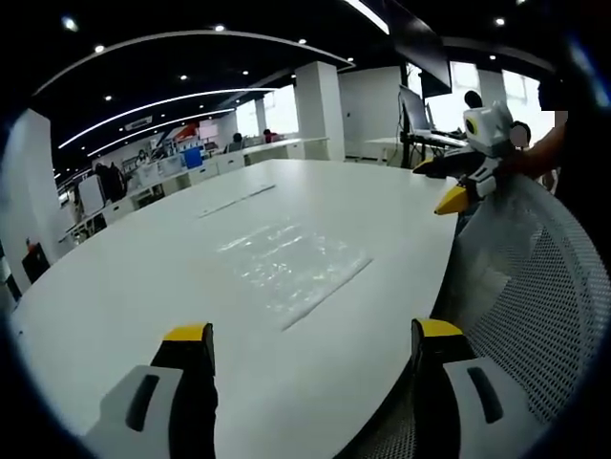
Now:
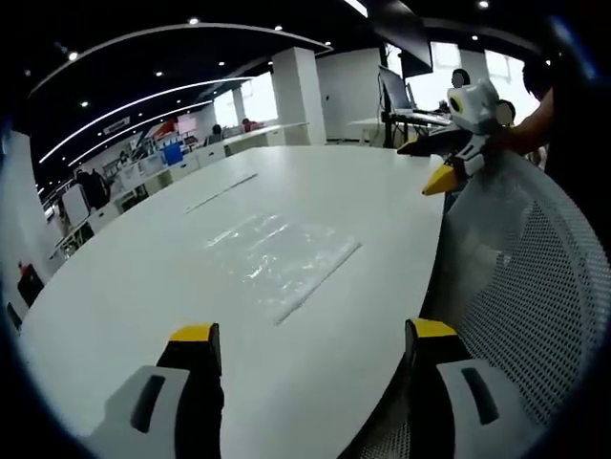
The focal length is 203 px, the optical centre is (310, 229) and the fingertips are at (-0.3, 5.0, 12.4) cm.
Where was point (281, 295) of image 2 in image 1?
[290, 303]
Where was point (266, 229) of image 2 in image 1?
[280, 240]
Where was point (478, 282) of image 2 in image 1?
[484, 305]
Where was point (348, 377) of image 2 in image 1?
[351, 384]
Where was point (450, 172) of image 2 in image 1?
[462, 193]
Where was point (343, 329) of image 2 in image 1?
[349, 339]
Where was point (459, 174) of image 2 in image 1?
[471, 195]
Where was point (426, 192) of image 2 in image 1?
[438, 212]
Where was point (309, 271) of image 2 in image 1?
[320, 281]
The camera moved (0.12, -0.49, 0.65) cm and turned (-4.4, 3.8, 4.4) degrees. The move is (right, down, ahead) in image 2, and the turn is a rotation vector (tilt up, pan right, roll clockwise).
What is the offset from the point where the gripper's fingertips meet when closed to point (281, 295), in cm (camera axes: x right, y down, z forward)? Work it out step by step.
Match in image 1: (290, 303)
Lens distortion: small
Without the rotation = (290, 303) rotated by (4.4, -3.8, -4.4) degrees = (282, 288)
Disparity in y = 288 - 295 = -7 px, too small to triangulate
Depth ≈ 23.0 cm
Right of the camera ≈ -3.5 cm
Down from the camera ≈ 7.9 cm
From the fingertips = (right, down, depth) - fingertips = (-3.5, 7.9, 23.0) - (-0.3, 5.0, 12.4) = (-3.2, 2.9, 10.6) cm
Between the fingers? no
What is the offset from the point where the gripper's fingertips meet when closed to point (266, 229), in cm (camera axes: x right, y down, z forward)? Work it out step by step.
Match in image 1: (280, 240)
Lens distortion: small
Without the rotation = (280, 240) rotated by (4.4, -3.8, -4.4) degrees = (267, 227)
Disparity in y = 227 - 229 = -2 px, too small to triangulate
Depth ≈ 35.8 cm
Right of the camera ≈ -7.9 cm
Down from the camera ≈ 0.1 cm
From the fingertips = (right, down, depth) - fingertips = (-7.9, 0.1, 35.8) - (-0.3, 5.0, 12.4) = (-7.6, -4.9, 23.4) cm
Between the fingers? no
